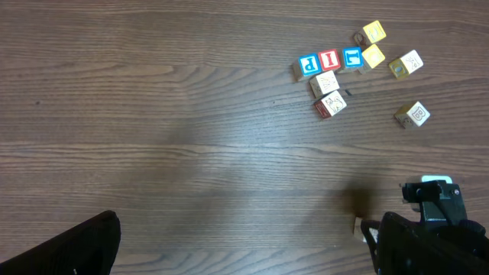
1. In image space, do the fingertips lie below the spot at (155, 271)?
no
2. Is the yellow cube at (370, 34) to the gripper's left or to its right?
right
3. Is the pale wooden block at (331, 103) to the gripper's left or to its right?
right
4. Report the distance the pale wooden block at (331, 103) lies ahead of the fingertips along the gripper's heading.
0.289 m
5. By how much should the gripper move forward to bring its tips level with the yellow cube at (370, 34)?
0.351 m
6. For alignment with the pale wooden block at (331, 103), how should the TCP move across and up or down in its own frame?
0.131 m to the right / 0.046 m down
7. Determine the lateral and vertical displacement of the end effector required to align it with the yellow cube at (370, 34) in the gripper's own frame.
0.198 m to the right / 0.048 m up
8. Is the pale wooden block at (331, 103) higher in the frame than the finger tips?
yes
